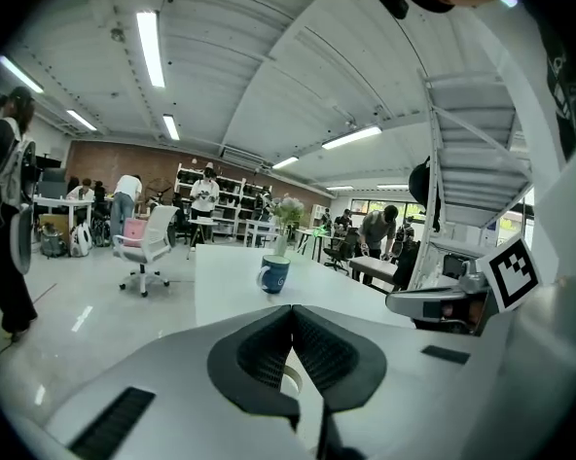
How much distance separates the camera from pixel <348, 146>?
3.76 m

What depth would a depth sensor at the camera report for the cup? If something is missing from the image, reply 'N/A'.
0.46 m

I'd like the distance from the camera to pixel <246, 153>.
5.13 m

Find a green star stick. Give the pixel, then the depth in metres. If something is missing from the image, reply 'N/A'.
N/A

